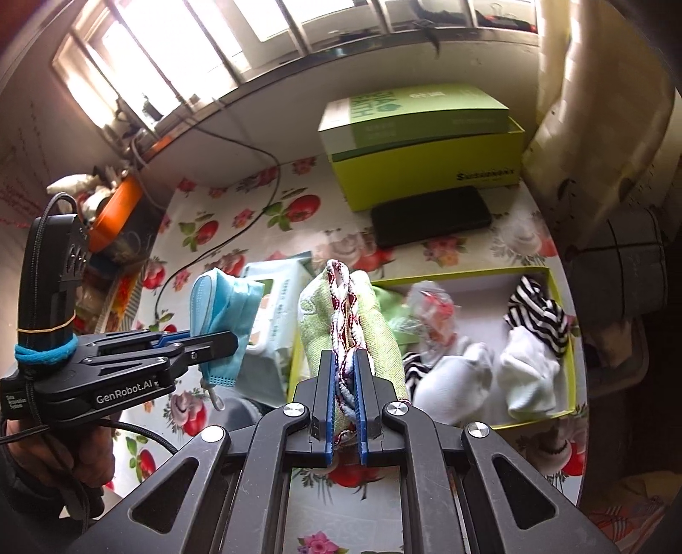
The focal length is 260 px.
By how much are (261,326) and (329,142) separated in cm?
23.2

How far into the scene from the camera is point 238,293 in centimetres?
17.4

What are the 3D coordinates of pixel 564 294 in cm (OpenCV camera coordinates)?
(25.4, 0.5, 21.7)

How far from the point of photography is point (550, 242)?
9.91 inches

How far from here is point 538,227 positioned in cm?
26.9

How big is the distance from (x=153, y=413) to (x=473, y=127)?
66.5 cm

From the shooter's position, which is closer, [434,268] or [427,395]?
[427,395]

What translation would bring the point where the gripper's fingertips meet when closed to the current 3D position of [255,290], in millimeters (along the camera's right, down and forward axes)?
(-62, -36, 54)

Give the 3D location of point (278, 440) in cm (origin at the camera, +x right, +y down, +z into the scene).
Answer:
(-1.8, 4.4, 6.7)

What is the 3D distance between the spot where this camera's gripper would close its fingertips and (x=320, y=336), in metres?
0.03

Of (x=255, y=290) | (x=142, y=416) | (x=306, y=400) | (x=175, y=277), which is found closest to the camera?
(x=306, y=400)

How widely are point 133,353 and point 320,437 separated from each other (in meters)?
0.12

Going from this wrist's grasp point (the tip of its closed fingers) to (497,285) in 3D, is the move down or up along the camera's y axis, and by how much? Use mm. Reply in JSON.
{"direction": "up", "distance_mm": 42}

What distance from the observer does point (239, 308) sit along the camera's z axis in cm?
17.6

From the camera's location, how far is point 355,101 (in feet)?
1.04

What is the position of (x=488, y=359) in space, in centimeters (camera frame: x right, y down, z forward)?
(12.7, 6.0, 19.4)

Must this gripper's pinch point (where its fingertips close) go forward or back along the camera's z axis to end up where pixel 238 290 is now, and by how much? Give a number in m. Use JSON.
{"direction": "forward", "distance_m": 0.045}

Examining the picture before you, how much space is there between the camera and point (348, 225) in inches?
15.06

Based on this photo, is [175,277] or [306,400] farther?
[175,277]

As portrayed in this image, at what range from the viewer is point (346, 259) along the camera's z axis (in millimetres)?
353

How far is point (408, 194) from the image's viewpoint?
0.35 metres

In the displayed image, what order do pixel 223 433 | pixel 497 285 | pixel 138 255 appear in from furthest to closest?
1. pixel 138 255
2. pixel 497 285
3. pixel 223 433

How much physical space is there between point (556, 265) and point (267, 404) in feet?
1.22

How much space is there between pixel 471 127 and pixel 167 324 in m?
0.60

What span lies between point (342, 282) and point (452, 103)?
27.9 cm

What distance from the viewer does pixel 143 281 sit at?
539mm

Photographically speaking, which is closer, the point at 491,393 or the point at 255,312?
the point at 255,312
